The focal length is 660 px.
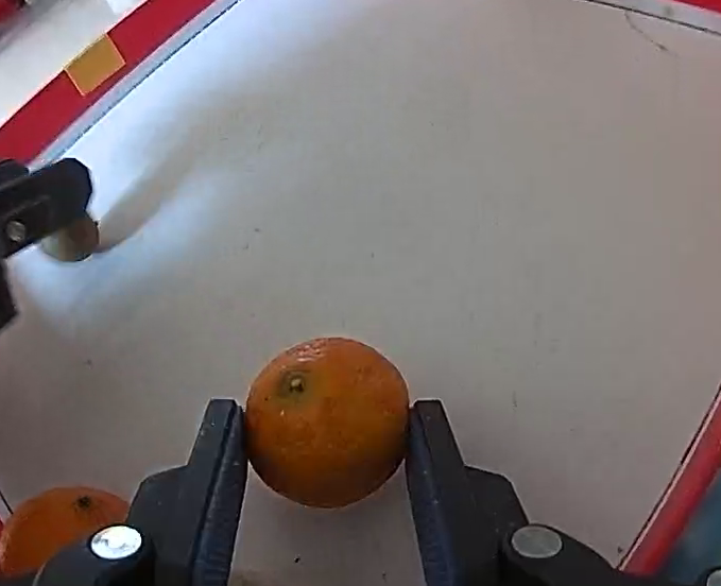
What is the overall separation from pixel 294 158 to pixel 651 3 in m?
0.135

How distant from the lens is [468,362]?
5.71 inches

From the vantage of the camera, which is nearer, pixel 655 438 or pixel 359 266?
pixel 655 438

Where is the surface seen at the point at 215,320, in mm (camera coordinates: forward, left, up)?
(172, 39, -7)

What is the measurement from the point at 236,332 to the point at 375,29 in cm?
13.3

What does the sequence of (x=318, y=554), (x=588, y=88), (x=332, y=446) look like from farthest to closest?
1. (x=588, y=88)
2. (x=318, y=554)
3. (x=332, y=446)

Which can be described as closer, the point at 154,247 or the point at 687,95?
the point at 687,95

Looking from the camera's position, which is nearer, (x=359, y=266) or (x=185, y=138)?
(x=359, y=266)

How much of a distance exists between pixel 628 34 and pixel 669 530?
0.163 m

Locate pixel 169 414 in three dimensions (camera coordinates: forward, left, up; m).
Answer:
(0.158, 0.048, -0.031)

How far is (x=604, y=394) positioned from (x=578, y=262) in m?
0.035

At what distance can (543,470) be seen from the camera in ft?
0.412

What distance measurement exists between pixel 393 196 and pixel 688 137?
8.6 cm

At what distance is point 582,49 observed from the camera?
0.637ft

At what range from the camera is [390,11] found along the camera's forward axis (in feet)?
0.774

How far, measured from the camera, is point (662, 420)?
0.403 feet

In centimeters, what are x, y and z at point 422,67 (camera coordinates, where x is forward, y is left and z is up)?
(21.0, -2.1, 7.5)

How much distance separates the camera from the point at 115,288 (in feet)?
0.626

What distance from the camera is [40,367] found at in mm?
181

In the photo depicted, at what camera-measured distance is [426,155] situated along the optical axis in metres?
0.186

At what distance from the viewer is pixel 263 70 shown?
0.775 ft

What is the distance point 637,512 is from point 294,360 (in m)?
0.073

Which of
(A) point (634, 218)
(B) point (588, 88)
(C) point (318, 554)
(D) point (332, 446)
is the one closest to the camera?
(D) point (332, 446)
